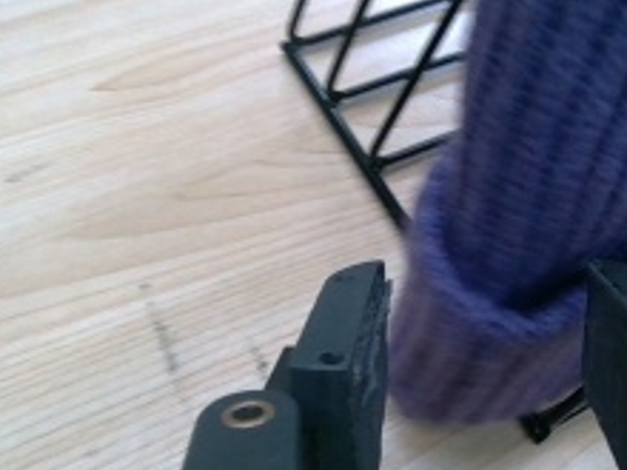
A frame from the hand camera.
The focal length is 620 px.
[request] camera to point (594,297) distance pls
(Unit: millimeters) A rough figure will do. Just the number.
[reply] 86
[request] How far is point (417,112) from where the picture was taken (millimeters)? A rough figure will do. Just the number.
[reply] 213
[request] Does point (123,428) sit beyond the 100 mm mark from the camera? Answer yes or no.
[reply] Yes
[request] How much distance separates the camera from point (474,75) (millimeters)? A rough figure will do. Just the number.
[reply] 95
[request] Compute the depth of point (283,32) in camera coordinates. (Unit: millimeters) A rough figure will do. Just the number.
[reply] 239
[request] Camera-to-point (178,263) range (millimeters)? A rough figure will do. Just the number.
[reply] 188
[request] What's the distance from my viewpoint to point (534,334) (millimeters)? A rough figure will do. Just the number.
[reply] 103
